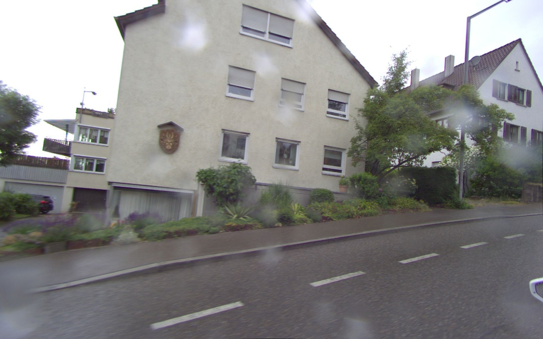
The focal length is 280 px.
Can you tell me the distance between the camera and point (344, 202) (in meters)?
8.62

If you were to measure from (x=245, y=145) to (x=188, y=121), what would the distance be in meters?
2.49

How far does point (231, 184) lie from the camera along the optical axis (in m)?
7.76

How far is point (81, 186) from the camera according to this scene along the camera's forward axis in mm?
25515

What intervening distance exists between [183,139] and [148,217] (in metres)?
5.05

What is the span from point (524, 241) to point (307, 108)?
886 centimetres

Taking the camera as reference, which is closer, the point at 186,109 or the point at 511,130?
the point at 186,109

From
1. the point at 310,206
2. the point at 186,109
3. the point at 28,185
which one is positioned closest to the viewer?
the point at 310,206

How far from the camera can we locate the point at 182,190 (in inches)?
439

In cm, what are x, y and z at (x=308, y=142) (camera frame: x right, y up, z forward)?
(162, 127, 1277)

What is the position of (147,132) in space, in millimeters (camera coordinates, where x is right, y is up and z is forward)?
(-4831, 1455, 10639)

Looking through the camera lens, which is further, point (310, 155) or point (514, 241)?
point (310, 155)

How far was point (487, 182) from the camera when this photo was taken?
54.1 feet

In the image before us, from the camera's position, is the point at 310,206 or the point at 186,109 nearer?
the point at 310,206

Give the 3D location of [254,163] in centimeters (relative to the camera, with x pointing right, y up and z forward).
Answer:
(-82, 34, 1196)

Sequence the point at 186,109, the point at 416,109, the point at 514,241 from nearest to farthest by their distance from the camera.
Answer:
1. the point at 514,241
2. the point at 416,109
3. the point at 186,109

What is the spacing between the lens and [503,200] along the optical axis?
13805 millimetres

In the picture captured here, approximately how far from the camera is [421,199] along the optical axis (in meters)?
12.4

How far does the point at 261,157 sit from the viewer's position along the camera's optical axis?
1205 centimetres

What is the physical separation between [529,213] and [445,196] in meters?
2.65

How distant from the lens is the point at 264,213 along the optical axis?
23.1 feet

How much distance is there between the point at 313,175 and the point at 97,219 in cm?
875

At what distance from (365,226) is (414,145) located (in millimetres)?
3281
